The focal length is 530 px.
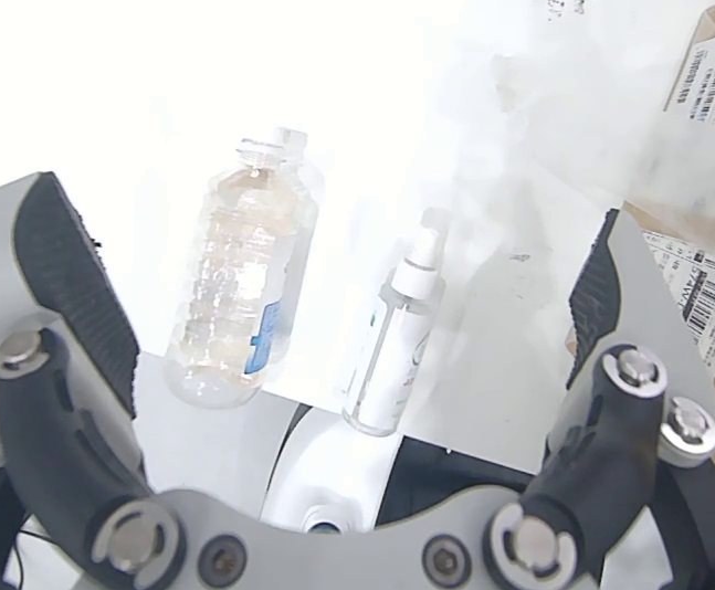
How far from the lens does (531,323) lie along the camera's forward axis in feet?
1.227

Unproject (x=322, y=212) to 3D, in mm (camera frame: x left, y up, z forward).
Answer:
(24, 56, 362)

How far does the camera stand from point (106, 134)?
1.161 ft

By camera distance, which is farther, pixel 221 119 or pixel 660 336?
pixel 221 119

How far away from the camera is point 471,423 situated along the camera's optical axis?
40.2 cm

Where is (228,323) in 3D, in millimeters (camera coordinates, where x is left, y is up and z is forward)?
(82, -18, 343)

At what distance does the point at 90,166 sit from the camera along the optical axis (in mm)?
362

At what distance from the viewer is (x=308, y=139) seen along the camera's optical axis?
34.6 centimetres

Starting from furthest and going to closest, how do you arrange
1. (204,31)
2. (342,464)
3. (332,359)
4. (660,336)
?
(342,464), (332,359), (204,31), (660,336)

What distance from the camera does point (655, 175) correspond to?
1.008 feet

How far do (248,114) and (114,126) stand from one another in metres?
0.098

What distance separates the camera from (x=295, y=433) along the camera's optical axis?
0.799 m

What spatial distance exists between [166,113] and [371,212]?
159 mm

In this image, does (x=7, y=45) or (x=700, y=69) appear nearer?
(x=700, y=69)

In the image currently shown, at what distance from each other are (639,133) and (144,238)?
1.132ft

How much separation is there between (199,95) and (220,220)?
8.8 cm

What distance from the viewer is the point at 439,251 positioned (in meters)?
0.343

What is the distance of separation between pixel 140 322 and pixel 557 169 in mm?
314

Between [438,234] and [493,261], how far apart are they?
4.8 cm

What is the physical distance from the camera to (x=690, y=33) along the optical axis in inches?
12.02

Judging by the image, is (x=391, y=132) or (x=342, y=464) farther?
(x=342, y=464)

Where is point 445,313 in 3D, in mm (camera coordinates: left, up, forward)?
(-61, -12, 377)

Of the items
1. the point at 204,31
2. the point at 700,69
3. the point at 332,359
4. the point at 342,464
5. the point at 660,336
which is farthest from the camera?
the point at 342,464
